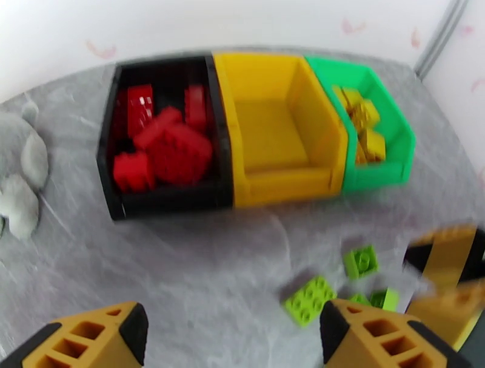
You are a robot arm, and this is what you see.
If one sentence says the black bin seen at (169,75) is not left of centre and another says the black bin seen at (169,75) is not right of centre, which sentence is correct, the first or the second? The second.
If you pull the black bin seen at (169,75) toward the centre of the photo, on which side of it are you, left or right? Right.
